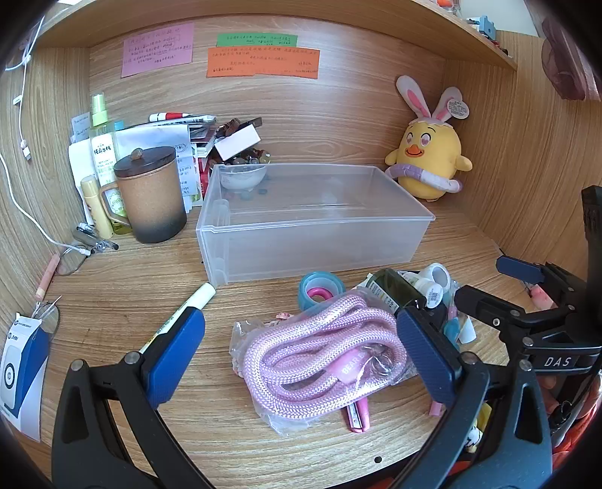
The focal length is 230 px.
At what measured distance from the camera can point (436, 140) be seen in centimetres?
36.0

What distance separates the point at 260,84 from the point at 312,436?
1.633ft

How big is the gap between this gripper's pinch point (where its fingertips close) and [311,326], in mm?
34

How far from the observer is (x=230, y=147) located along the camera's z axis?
34.4 centimetres

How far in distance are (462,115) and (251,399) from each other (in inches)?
22.97

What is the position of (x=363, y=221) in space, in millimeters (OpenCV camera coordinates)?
(60, -22, 219)

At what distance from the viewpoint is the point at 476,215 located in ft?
1.290

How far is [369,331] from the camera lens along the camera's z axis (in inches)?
5.99

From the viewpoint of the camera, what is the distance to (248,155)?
38.1 cm

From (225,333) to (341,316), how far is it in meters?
0.106

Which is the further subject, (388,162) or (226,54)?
(388,162)

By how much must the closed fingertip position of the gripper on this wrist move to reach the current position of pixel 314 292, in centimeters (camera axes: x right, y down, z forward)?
(1.1, 0.7, 6.6)

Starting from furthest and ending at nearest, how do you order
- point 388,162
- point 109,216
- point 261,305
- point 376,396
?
point 388,162 → point 109,216 → point 261,305 → point 376,396

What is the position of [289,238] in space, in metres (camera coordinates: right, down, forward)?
(-0.011, -0.005, 0.213)

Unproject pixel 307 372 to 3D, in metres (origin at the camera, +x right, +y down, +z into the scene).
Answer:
(0.004, 0.086, 0.138)

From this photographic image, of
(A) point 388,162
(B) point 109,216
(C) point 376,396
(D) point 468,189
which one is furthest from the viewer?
(A) point 388,162

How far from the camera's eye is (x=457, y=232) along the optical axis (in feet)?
1.196

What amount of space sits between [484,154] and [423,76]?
0.232 m

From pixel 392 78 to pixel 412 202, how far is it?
1.082 feet

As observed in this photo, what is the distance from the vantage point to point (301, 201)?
371mm

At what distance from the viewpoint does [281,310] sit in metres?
0.218

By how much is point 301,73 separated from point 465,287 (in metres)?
0.434

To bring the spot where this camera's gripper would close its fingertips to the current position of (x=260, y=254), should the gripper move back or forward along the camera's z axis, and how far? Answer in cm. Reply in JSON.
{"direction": "forward", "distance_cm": 8.9}

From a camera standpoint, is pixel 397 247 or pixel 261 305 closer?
pixel 261 305

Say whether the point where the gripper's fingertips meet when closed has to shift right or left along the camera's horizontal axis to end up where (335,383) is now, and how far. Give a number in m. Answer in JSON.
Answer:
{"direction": "right", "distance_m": 0.022}

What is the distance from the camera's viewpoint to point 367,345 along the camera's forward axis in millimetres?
149

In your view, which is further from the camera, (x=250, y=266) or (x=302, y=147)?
(x=302, y=147)
